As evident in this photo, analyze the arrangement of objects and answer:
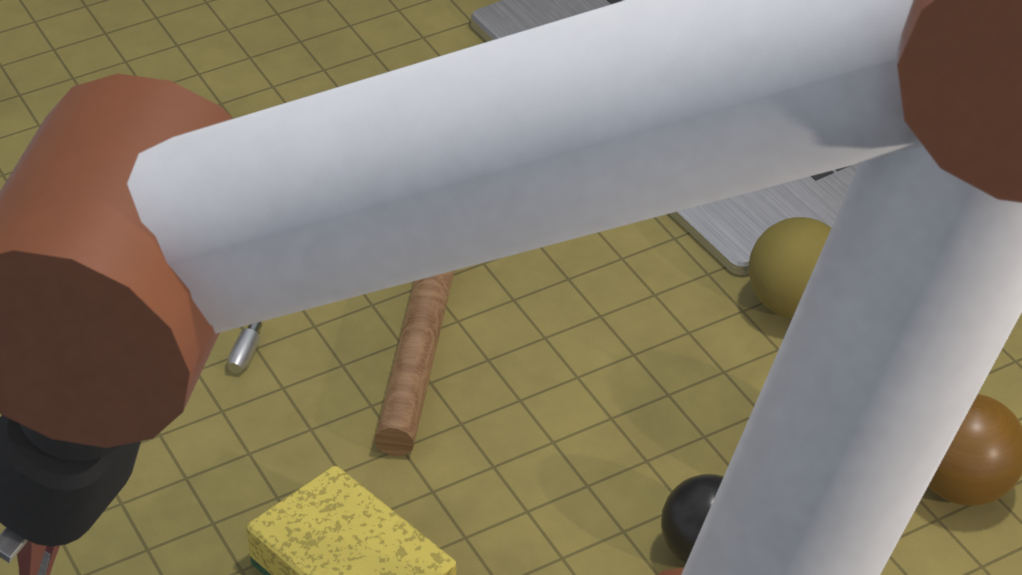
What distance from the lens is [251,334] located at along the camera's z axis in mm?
1402

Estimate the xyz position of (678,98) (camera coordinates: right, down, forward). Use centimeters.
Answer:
(5.8, -6.6, 75.5)

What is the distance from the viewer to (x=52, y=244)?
808mm

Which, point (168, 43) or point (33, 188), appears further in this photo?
point (168, 43)

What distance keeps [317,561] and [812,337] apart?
0.464 meters

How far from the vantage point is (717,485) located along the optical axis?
4.080ft

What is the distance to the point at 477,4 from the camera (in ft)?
5.571

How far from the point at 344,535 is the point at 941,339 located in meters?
0.518

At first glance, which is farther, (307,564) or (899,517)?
(307,564)

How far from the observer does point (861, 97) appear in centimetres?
73.9

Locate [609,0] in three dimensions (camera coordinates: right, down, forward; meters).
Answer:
(0.076, -0.222, 1.678)

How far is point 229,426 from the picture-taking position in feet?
4.461

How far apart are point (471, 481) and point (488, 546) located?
0.176 feet

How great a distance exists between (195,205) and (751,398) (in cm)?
62.5

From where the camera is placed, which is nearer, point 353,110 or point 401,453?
point 353,110

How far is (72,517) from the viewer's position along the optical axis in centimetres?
97.8

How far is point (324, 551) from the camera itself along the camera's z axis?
1.237 metres
